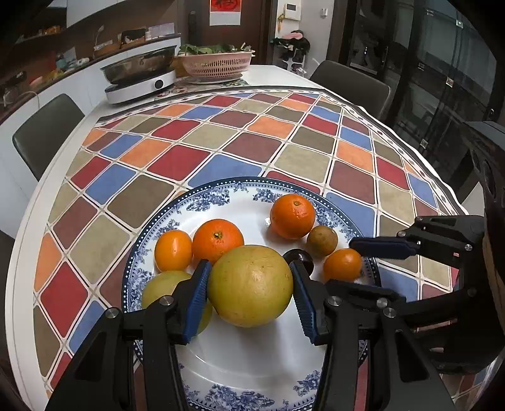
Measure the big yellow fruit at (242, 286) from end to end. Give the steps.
Real size ≈ 4.5 cm
Edge pixels: (207, 286), (293, 286)
Size in the image = 293 - 207 = 86 px
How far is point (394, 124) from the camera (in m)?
1.002
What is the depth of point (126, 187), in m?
0.212
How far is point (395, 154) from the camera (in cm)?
30.8
